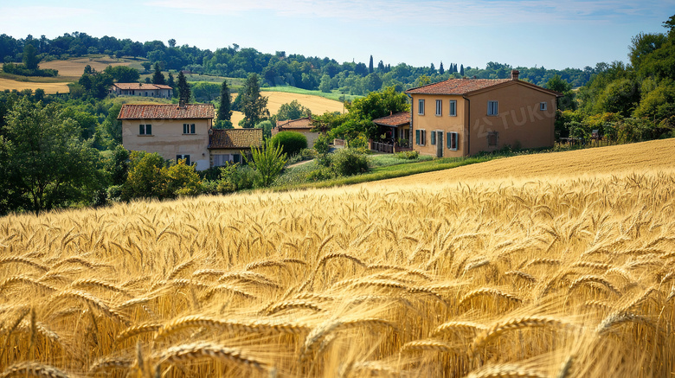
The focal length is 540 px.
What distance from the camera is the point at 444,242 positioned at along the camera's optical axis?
397 centimetres

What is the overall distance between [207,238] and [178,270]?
1.70 metres

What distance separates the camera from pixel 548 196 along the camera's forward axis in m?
8.40

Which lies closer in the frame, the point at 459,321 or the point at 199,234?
the point at 459,321

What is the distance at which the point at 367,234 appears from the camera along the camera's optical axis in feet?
14.3

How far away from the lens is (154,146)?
59.0 meters

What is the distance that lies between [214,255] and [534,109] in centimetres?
4693

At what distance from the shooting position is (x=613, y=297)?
314cm

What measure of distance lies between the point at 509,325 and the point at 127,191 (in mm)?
42706

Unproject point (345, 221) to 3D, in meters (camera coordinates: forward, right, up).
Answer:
(5.57, 0.08, -0.33)

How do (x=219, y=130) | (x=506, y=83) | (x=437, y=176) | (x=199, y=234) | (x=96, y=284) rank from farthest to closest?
(x=219, y=130), (x=506, y=83), (x=437, y=176), (x=199, y=234), (x=96, y=284)

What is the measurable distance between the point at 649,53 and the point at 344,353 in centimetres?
7086

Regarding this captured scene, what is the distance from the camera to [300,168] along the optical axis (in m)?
48.4

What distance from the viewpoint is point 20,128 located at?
38500mm

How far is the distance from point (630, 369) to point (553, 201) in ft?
19.6

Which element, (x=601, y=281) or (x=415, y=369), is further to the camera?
(x=601, y=281)

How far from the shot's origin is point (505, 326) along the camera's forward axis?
202 cm

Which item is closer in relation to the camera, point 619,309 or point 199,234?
point 619,309

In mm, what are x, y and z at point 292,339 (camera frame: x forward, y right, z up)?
(2793, -235, -780)

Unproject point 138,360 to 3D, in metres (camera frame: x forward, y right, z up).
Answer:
(1.61, -0.59, -0.51)

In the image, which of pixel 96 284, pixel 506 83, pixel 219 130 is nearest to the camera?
pixel 96 284

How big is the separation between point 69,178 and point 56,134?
11.7 ft

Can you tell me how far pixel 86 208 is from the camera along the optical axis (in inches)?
518
